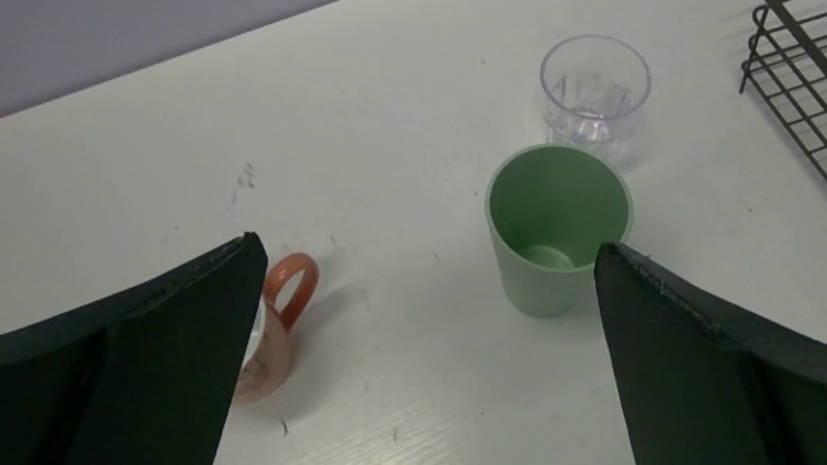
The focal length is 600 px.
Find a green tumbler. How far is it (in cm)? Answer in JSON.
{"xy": [559, 203], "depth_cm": 41.9}
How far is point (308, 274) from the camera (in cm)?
41.4
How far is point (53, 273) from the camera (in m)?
0.489
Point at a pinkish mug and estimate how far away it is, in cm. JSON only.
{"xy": [265, 367], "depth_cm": 37.3}
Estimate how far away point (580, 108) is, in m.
0.534
